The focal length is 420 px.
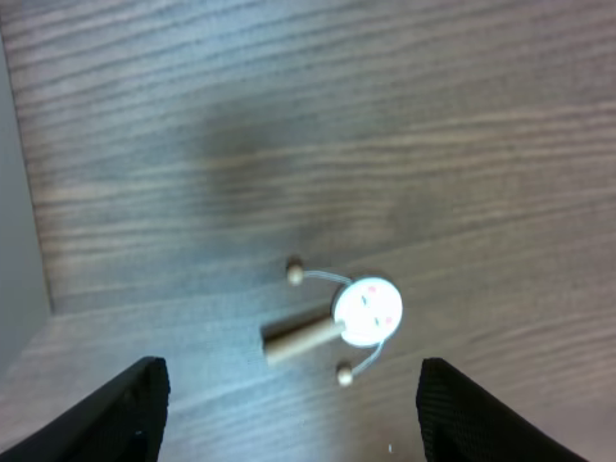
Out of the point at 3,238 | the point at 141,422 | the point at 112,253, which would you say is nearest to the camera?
the point at 141,422

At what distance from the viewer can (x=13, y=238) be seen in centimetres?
21.6

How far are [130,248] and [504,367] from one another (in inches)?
11.95

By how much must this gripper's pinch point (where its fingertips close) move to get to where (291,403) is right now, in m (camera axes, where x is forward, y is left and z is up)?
(0.222, 0.007, -0.097)

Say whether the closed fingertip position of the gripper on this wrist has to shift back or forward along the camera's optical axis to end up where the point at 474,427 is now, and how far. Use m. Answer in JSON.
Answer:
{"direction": "back", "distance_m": 0.026}

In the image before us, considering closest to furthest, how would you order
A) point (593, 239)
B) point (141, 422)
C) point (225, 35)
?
point (141, 422) → point (225, 35) → point (593, 239)

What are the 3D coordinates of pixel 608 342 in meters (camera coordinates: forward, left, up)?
(0.360, -0.251, -0.093)

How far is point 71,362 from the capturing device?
27.2 cm

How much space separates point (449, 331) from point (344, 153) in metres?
0.163

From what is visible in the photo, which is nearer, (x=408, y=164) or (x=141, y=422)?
(x=141, y=422)

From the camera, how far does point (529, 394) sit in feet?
1.183

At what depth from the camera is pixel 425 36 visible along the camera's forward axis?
0.255 m

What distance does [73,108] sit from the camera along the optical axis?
8.96 inches

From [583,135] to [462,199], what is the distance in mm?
95

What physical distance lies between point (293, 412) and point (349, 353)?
6.4 cm

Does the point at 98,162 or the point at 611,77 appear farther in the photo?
the point at 611,77

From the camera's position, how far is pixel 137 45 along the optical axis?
0.225 metres

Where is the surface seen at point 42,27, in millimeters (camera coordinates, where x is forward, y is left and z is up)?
(213, 142, 109)

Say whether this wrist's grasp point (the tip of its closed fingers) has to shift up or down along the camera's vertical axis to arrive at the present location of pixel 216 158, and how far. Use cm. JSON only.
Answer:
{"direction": "up", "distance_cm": 7.9}

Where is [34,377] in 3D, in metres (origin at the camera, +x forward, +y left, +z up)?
(0.270, 0.186, -0.100)

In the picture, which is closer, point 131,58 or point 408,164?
point 131,58

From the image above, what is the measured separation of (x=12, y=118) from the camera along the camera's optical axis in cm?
21.9

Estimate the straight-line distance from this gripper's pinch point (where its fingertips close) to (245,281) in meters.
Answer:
0.189

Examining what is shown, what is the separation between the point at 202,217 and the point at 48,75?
4.57 inches

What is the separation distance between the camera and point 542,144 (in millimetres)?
292

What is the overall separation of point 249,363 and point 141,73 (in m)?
0.205

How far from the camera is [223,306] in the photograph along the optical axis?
282mm
